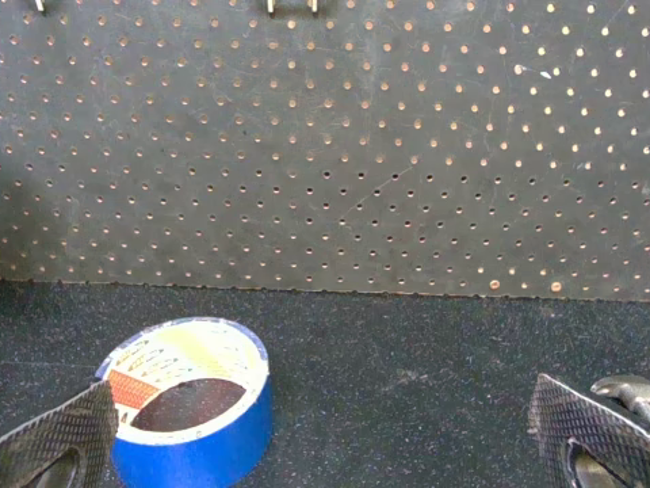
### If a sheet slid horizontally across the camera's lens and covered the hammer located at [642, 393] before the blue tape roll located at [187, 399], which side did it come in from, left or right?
right

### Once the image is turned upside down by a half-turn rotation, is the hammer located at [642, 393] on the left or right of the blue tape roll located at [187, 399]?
left

